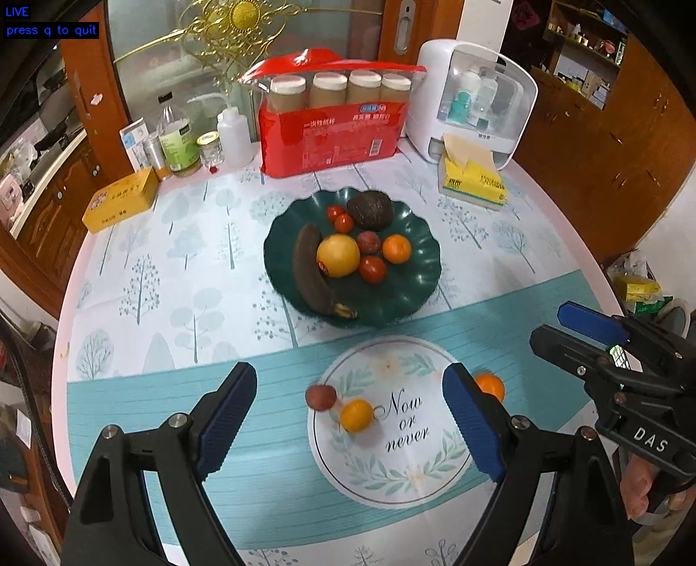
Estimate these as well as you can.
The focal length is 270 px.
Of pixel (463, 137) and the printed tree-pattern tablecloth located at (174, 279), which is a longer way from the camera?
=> Pixel (463, 137) sits farther back.
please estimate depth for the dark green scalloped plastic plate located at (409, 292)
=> I'd estimate 33.6 cm.
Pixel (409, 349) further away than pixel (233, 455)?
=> Yes.
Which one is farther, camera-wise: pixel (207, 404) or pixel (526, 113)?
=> Looks like pixel (526, 113).
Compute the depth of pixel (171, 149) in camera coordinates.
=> I'd estimate 39.1 cm.
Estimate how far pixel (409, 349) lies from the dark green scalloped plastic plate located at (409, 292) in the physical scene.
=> 7.3 cm or so.
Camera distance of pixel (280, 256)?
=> Somewhere near 34.5 cm.
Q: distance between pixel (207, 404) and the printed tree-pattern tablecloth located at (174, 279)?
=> Looks like 33.5 cm.
